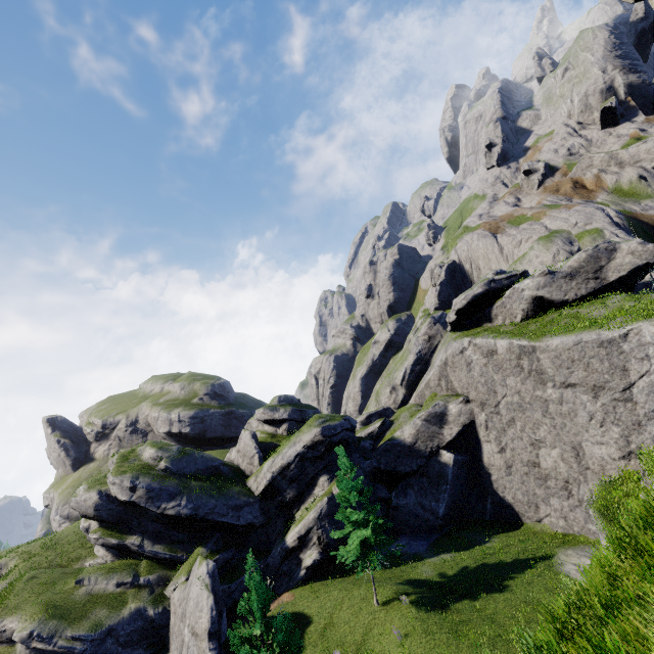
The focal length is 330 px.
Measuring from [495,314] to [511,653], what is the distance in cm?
2754

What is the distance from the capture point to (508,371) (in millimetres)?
29906

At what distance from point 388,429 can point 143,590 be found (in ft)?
89.4

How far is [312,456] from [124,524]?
62.7 ft

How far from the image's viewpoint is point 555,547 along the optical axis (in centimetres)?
2539

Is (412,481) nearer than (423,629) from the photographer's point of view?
No

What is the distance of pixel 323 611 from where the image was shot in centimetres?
2430

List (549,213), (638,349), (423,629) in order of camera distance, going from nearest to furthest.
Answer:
(423,629) < (638,349) < (549,213)

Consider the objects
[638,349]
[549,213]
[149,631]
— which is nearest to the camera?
[638,349]

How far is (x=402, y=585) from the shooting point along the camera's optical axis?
79.8 feet

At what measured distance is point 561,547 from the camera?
82.6ft

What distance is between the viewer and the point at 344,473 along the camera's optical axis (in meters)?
25.7

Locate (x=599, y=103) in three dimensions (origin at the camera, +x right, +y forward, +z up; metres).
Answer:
(58.51, 70.25, 47.97)

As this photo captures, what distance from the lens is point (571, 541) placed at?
84.3 ft

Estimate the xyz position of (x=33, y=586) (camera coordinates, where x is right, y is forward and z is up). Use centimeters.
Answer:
(-2500, 2783, -2205)

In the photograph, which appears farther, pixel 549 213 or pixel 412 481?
pixel 549 213

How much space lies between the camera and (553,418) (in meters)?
26.0

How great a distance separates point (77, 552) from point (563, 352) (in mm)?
49599

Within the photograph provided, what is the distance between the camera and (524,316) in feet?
108

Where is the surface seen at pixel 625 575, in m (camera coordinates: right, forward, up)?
(6.82, 7.46, -5.67)

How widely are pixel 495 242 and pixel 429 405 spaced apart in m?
36.1

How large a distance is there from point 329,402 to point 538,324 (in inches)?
1914

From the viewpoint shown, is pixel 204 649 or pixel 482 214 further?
pixel 482 214
